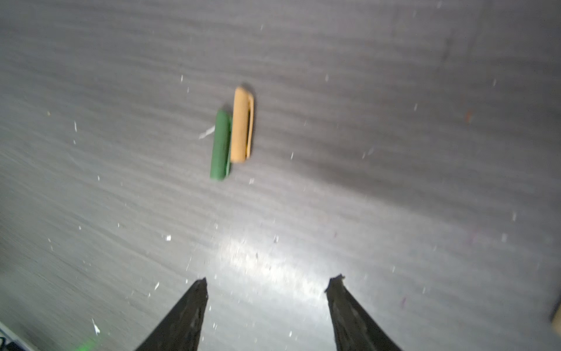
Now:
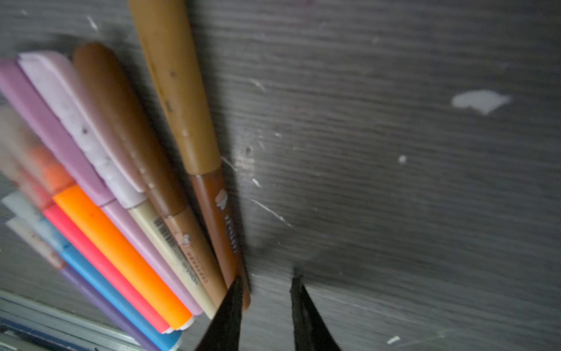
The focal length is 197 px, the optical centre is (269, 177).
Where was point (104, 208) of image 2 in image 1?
out of view
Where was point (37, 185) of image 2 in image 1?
out of view
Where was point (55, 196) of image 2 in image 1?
out of view
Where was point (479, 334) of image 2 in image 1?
out of view
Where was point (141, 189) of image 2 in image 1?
out of view
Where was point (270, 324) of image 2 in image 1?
out of view
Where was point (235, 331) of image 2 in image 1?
on the gripper
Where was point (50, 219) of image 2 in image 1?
out of view
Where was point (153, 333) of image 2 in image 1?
out of view
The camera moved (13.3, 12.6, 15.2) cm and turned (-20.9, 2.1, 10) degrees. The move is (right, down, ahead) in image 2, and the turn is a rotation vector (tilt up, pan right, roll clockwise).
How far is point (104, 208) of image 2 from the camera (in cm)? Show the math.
Same point in image 1: out of view, so can't triangulate
Depth by eye ≈ 8.8 cm
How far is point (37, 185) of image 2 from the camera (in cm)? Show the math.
Same point in image 1: out of view, so can't triangulate
Depth by eye ≈ 9.0 cm
